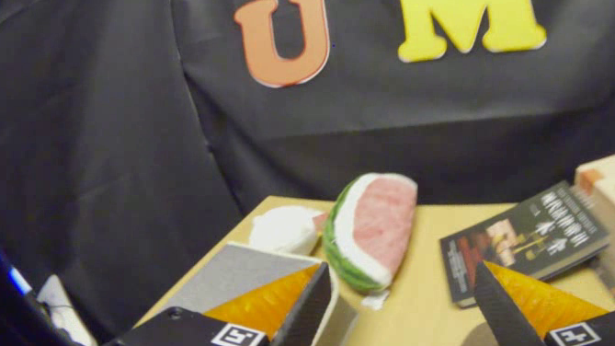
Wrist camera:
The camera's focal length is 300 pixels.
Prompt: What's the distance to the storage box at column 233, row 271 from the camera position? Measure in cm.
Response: 36.7 cm.

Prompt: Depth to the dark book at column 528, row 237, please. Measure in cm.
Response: 33.6 cm.

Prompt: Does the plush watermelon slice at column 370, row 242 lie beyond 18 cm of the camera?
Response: Yes.

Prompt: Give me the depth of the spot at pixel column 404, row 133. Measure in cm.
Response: 67.3 cm.

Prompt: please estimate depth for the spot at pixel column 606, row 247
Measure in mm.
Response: 239 mm.

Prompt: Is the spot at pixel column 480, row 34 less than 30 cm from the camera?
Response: No.

